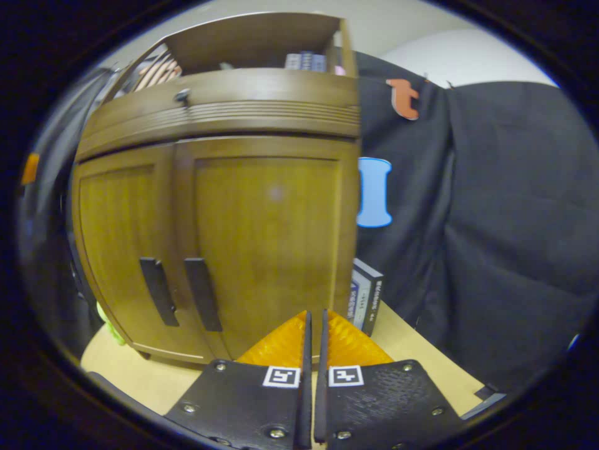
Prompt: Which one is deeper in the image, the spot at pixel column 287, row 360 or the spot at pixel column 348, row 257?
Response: The spot at pixel column 348, row 257 sits farther back.

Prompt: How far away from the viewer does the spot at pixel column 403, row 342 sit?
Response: Estimated at 41.1 centimeters.

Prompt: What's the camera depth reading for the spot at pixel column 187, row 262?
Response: I'd say 23.4 centimeters.

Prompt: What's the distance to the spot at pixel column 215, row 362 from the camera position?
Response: Depth: 6.3 centimeters.

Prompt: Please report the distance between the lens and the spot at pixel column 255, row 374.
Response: It's 5.9 centimeters away.

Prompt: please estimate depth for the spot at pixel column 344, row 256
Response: Its depth is about 29.0 centimeters.

